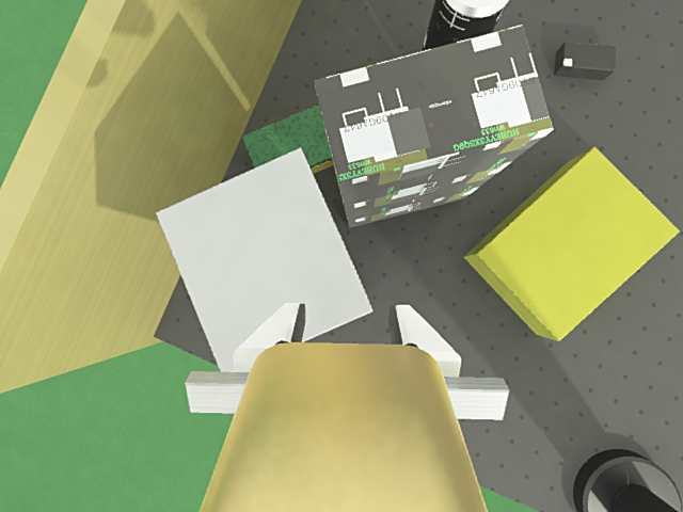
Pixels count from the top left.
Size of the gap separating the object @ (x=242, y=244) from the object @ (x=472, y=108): 0.012 m
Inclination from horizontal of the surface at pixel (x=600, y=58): 0°
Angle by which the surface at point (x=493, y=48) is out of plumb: 90°
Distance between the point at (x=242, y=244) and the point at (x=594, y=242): 0.319 m
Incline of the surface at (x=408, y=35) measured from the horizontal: 0°
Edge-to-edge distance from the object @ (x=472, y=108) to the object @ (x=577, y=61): 0.131 m
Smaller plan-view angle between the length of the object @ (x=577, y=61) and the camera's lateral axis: 7°
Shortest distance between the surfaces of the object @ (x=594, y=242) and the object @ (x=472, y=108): 0.044 m
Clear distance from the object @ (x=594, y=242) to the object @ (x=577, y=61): 0.089 m
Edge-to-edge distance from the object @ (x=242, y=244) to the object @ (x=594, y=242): 0.107 m
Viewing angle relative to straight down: 4°
